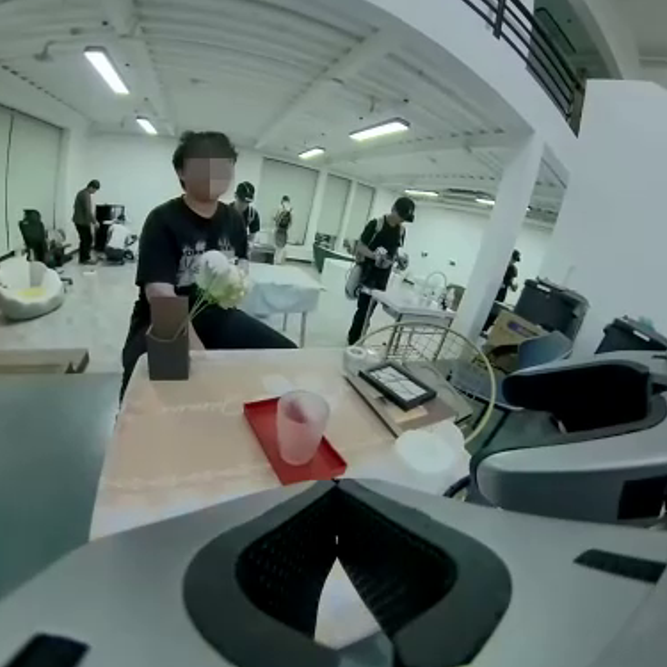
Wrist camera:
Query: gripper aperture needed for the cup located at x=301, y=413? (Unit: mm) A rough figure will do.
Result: roughly 64 millimetres
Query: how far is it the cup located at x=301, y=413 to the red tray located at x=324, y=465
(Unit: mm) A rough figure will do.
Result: About 93 millimetres apart.
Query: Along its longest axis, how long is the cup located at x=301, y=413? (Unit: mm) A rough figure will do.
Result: It measures roughly 108 millimetres.
